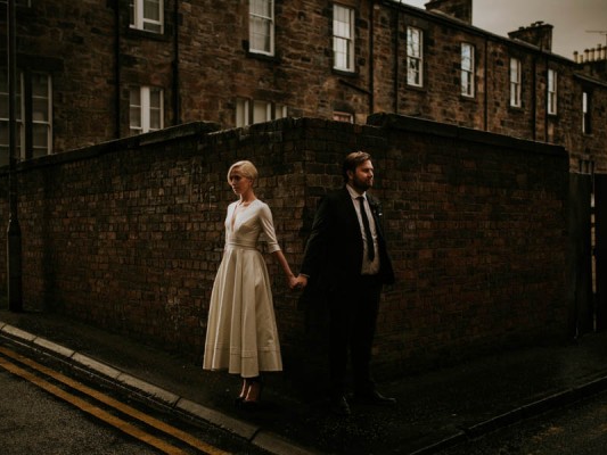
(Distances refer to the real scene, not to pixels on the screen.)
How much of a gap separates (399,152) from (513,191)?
2.27m

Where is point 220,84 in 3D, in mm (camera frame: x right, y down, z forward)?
(-2602, -4475, 19351)

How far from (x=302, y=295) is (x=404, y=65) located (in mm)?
19688

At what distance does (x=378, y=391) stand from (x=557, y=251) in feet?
13.8

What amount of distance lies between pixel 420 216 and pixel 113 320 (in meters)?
4.80

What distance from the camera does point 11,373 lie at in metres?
6.85

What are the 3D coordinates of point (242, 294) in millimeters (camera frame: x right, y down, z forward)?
(-531, 576, 5341)

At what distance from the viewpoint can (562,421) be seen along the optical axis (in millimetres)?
5435

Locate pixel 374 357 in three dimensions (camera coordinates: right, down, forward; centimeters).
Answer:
(71, 130, 618)

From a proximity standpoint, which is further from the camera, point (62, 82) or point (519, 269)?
point (62, 82)

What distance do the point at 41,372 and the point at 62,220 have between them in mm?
4002

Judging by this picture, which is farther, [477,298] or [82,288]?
[82,288]

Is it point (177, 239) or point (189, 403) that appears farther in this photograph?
point (177, 239)

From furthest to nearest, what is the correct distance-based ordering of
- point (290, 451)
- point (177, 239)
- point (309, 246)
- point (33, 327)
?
point (33, 327) > point (177, 239) > point (309, 246) > point (290, 451)

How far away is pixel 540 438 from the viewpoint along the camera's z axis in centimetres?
500

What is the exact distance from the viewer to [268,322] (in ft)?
17.6

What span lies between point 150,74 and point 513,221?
13.1 metres

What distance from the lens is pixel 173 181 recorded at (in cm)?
764

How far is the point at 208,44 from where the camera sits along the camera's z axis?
62.7ft

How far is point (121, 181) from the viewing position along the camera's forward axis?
343 inches

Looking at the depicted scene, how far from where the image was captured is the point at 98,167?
30.4 ft

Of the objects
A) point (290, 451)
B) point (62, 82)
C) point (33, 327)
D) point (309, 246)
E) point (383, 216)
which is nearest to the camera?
point (290, 451)

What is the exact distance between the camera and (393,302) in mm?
6408
